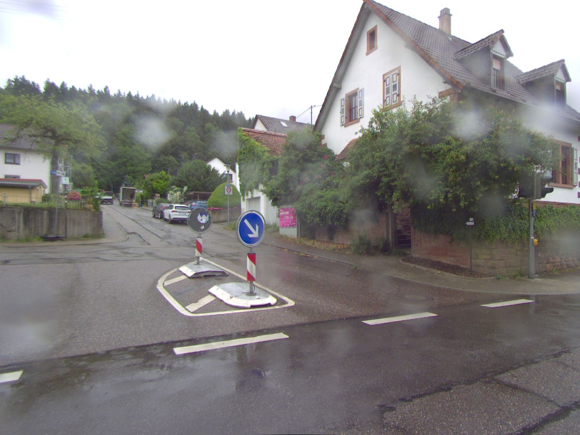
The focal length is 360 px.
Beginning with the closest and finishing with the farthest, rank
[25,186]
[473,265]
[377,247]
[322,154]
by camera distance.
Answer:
[473,265] < [377,247] < [322,154] < [25,186]

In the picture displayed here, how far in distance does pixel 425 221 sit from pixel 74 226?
51.0 feet

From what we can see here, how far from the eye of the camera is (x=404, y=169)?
10650 millimetres

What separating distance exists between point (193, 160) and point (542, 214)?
47.4 m

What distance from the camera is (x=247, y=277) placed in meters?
6.72

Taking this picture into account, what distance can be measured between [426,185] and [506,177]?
2395mm

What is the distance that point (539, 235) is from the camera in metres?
11.7

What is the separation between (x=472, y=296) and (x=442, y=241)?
1911mm

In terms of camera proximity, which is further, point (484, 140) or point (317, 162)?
point (317, 162)

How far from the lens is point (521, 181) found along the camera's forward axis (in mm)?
10361

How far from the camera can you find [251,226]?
22.2 ft

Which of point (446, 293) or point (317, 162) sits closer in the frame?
point (446, 293)

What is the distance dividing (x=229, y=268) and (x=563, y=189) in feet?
58.0

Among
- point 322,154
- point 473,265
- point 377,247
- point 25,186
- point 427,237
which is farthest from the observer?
point 25,186

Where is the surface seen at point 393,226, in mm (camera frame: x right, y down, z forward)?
(4045, 327, 13872)

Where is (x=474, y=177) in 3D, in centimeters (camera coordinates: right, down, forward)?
(502, -105, 956)

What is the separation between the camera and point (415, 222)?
40.5 feet

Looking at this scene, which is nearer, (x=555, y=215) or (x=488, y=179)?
(x=488, y=179)

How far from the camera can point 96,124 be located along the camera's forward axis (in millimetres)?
22234

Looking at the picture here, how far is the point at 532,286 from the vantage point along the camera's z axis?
8.80 metres

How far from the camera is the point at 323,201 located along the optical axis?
15902 millimetres

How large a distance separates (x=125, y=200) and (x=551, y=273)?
6120 cm

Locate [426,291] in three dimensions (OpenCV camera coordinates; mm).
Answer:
(4580, 2404, 11840)
